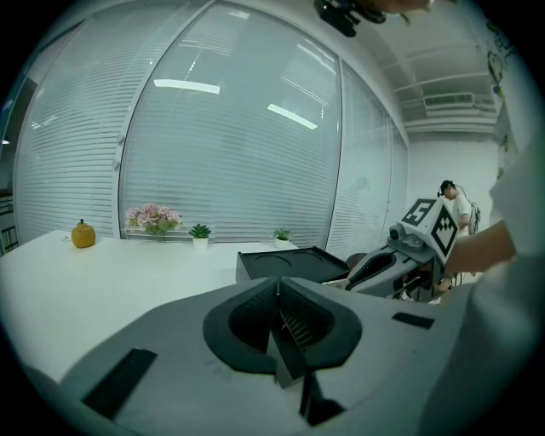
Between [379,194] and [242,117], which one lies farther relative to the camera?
[379,194]

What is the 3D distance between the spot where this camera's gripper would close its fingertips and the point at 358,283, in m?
0.128

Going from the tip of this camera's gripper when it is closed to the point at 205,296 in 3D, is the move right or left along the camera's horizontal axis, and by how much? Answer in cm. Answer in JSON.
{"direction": "left", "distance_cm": 5.0}

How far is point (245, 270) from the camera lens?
0.237 meters

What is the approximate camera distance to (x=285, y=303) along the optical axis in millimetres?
94

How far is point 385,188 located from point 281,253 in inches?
58.08

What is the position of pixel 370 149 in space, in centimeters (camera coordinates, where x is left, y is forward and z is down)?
(-85.5, 89.2, -59.9)

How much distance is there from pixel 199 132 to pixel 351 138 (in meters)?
0.941

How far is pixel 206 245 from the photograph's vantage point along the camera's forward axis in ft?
1.386

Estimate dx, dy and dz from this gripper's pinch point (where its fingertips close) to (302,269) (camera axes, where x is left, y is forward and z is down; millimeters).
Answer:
(-59, 167, 65)

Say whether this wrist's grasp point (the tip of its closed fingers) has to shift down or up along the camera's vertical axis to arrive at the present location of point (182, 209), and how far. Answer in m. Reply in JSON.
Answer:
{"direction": "up", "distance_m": 0.083}

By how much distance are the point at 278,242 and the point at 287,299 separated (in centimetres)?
43.7

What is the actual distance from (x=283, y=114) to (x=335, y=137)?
0.383m

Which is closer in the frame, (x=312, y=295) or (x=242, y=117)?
(x=312, y=295)

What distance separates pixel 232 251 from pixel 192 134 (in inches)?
18.60

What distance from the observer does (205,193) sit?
46.1cm

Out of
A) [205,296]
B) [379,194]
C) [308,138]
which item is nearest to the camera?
[205,296]

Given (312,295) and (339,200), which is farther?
(339,200)

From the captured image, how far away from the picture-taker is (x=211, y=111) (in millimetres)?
400

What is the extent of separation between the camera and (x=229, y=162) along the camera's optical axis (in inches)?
18.77

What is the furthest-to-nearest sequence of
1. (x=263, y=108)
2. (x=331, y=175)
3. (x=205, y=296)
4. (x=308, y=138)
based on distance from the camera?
(x=331, y=175)
(x=308, y=138)
(x=263, y=108)
(x=205, y=296)

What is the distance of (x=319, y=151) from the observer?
656mm

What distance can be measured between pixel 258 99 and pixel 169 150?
0.440 metres

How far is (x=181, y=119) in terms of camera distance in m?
0.358

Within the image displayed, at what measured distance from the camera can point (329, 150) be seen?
0.685m

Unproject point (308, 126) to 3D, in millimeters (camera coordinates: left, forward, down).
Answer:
(-191, 599, -494)

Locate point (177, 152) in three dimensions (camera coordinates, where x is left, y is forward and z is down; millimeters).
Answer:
(356, 383, -241)
